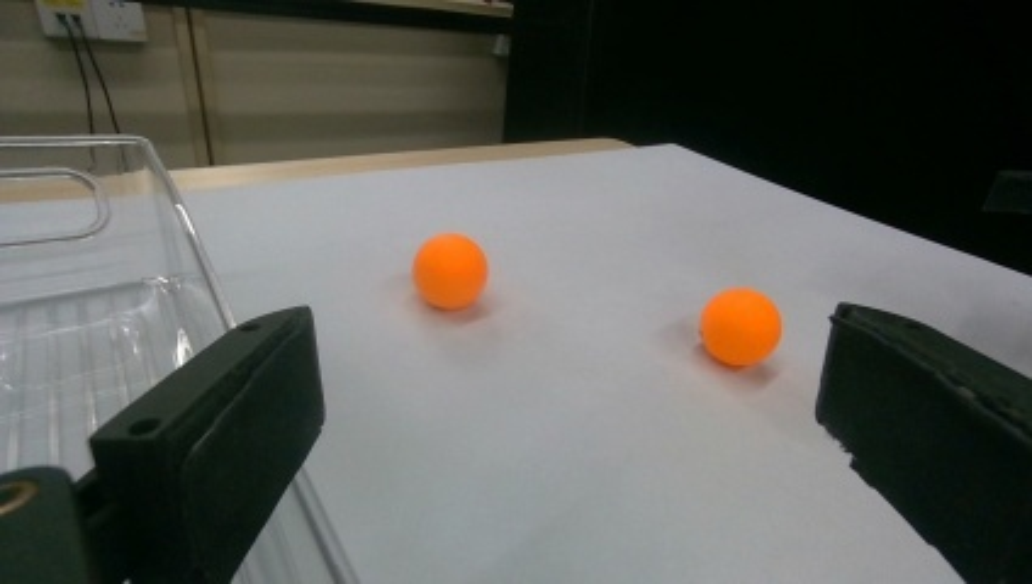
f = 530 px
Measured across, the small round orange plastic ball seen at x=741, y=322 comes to 36 millimetres.
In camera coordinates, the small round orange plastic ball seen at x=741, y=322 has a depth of 257 millimetres.
